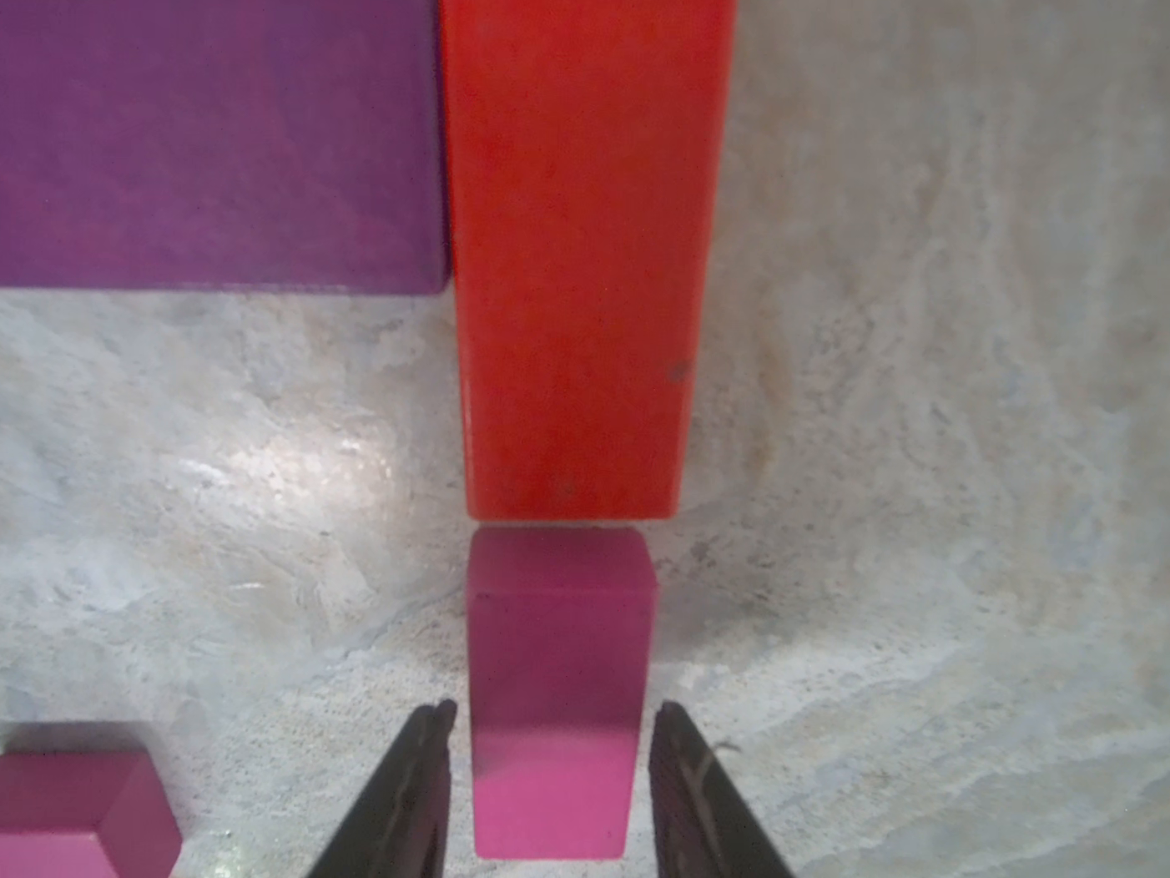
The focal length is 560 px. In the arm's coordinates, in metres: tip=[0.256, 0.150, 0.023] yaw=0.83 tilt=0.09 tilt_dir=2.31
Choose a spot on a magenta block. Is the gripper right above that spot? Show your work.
Magenta block: at (562, 595)
Where the gripper would land: (551, 723)
Error right in the picture ≈ 0.001 m
Error up in the picture ≈ 0.030 m
Picture right, in the arm's axes = (cos(yaw), sin(yaw)) = (cos(0.83), sin(0.83)) = (0.675, 0.738)
Picture up, in the arm's axes = (-sin(yaw), cos(yaw)) = (-0.738, 0.675)
Move = error right × picture right + error up × picture up = 0.001 × (0.675, 0.738) + 0.030 × (-0.738, 0.675) = (-0.021, 0.021) m
New position = tip + move = (0.256, 0.150) + (-0.021, 0.021) = (0.235, 0.171) m
Distance to move = √((-0.021)² + 0.021²) = 0.030 m
Lined up (within 0.02 m)? 0.030 ≥ 0.02, so no
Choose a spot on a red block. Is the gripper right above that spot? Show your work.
Red block: at (583, 38)
Where the gripper would land: (551, 723)
Error right in the picture ≈ 0.003 m
Error up in the picture ≈ 0.093 m
Picture right, in the arm's axes = (cos(yaw), sin(yaw)) = (cos(0.83), sin(0.83)) = (0.675, 0.738)
Picture up, in the arm's axes = (-sin(yaw), cos(yaw)) = (-0.738, 0.675)
Move = error right × picture right + error up × picture up = 0.003 × (0.675, 0.738) + 0.093 × (-0.738, 0.675) = (-0.067, 0.065) m
New position = tip + move = (0.256, 0.150) + (-0.067, 0.065) = (0.189, 0.215) m
Distance to move = √((-0.067)² + 0.065²) = 0.093 m
Lined up (within 0.02 m)? 0.093 ≥ 0.02, so no
